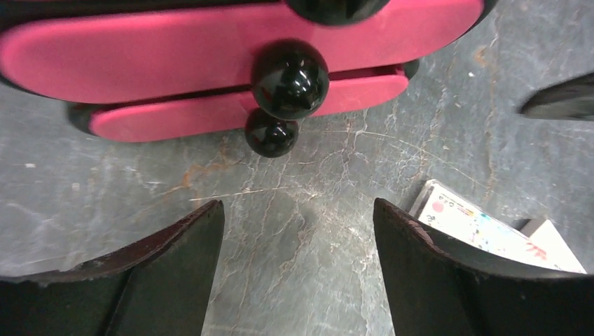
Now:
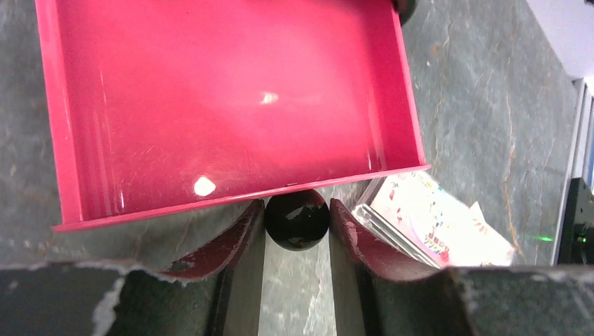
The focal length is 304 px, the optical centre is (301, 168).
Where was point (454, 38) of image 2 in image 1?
[506, 32]
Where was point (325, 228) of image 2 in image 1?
moved
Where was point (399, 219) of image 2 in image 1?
hidden
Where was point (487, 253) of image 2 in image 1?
hidden
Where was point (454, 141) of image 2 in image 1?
[515, 152]
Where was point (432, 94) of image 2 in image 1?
[479, 108]
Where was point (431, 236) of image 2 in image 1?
hidden
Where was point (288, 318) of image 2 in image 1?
out of view
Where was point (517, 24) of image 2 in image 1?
out of view
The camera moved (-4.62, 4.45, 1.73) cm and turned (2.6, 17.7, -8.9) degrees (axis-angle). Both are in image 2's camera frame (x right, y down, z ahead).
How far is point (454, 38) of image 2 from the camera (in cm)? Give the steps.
Same point in image 1: (506, 32)
Lens distortion: small
Corrected for the turn = (506, 32) rotated by (-2.6, -17.7, 8.9) degrees = (402, 87)
Parallax in x = 402 − 454 = -52 px
Pixels from centre = 402 − 301 = 101 px
Depth = (focal length × move right − pixels from centre × move ahead) / parallax = (304 × (-4.62) − 101 × 1.73) / (-52) = (-1404.48 − 174.73) / (-52) = -1579.21 / (-52) = 30.4 cm
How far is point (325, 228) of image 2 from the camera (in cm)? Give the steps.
Same point in image 1: it moved, so can't triangulate
Estimated depth ≈ 13.8 cm
